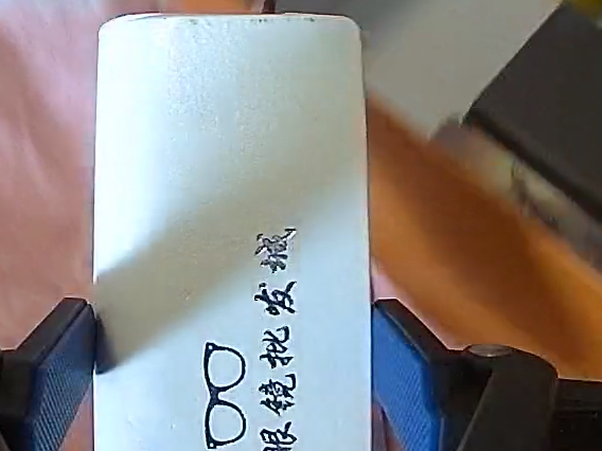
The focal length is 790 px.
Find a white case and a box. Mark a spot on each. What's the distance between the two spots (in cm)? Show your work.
White case: at (230, 269), depth ≈ 13.3 cm
Box: at (500, 205), depth ≈ 18.2 cm
Gap in the image plane ≈ 6.4 cm
Depth gap = 18.2 - 13.3 = 4.9 cm
Straight-line distance = √(gap in the image plane² + depth gap²) = √(6.4² + 4.9²) = 8.1 cm
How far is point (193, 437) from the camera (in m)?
0.127
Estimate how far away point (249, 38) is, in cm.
14.2
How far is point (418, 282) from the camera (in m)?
0.262
